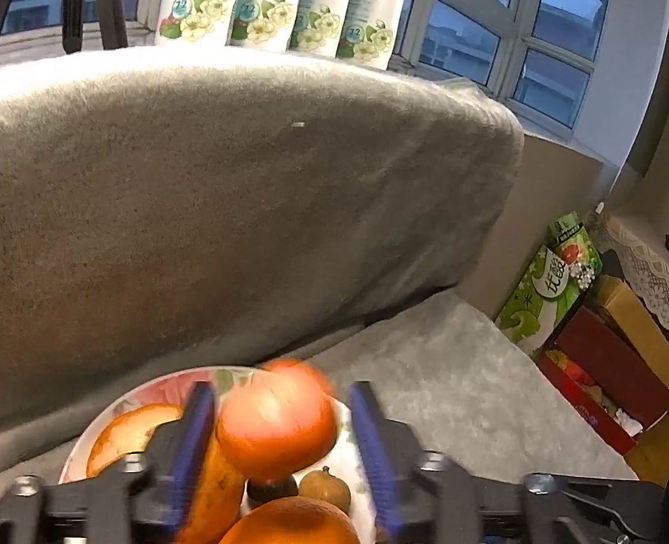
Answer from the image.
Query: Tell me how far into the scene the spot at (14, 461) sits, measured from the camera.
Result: Approx. 13.6 centimetres.
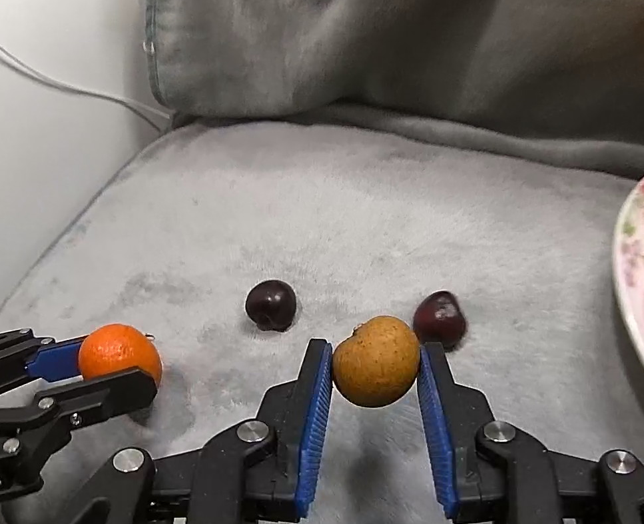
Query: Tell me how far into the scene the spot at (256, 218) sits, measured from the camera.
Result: Approx. 26.3 centimetres.
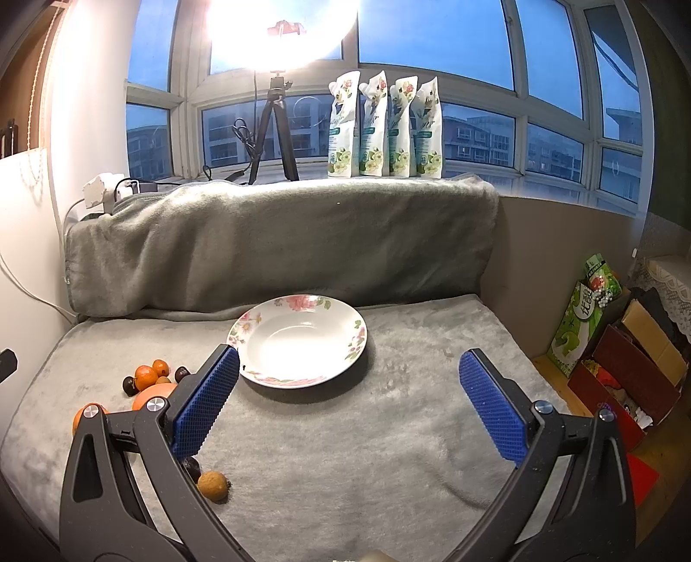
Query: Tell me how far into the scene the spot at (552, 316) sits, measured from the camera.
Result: Approx. 53.0 centimetres.
